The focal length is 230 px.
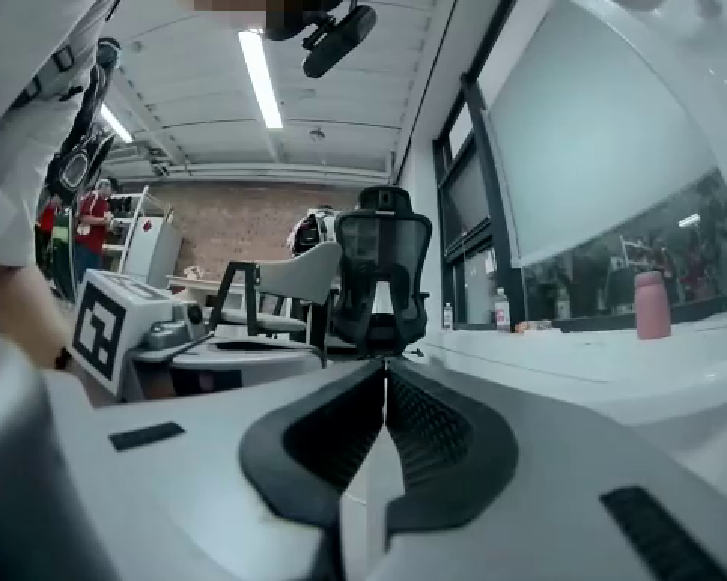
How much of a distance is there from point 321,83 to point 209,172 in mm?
2423

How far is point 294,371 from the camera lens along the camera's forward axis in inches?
6.07

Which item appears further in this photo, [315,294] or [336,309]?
[336,309]

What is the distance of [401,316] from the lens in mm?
1124

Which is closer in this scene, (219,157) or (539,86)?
(539,86)

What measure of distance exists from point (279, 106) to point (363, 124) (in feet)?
3.714

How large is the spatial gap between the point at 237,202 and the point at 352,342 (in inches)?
135.11

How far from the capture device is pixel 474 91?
4.405ft

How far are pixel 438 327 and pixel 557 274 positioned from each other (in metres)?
1.295

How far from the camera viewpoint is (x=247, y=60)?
132.1 centimetres

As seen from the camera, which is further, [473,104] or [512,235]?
[473,104]

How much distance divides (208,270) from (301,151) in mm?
2338

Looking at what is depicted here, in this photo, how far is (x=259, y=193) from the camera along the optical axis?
337.8 centimetres

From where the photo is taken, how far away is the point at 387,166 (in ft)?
10.296

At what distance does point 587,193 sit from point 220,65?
135.42 inches

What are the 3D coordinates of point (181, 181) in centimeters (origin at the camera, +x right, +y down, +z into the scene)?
(-345.3, -185.0, 334.0)

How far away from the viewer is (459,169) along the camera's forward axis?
1830 mm

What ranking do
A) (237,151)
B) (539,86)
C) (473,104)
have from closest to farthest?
(539,86) < (473,104) < (237,151)

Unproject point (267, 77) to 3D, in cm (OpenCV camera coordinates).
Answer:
(-99.8, -197.1, 152.8)

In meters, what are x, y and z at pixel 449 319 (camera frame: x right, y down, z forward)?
(0.695, 0.255, 1.795)

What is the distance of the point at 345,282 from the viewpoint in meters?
1.194

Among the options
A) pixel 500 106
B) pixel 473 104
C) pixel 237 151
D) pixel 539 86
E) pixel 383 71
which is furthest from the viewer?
pixel 237 151

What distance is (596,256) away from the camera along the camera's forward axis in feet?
2.088
